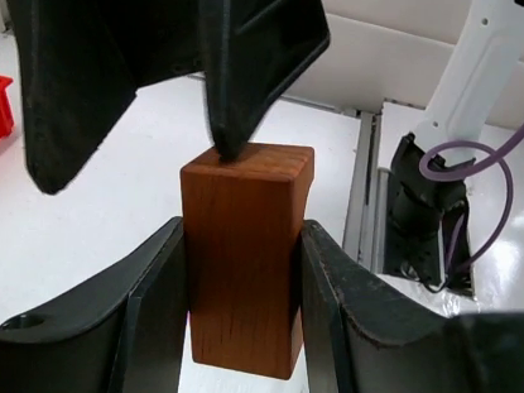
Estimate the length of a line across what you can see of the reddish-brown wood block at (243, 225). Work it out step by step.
Real span ≈ 6.3 cm
Endpoints: (234, 369), (249, 144)
Apparent span = √((249 − 234)² + (369 − 144)²) = 225 px
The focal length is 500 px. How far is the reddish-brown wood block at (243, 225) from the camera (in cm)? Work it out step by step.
Depth = focal length × real span ÷ apparent span = 500 × 6.3 ÷ 225 = 14.0 cm
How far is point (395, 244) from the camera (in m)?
0.634
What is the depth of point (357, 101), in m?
0.906
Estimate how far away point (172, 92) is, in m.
0.837
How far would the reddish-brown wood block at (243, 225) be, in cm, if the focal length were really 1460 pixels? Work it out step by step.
Depth = focal length × real span ÷ apparent span = 1460 × 6.3 ÷ 225 = 40.9 cm
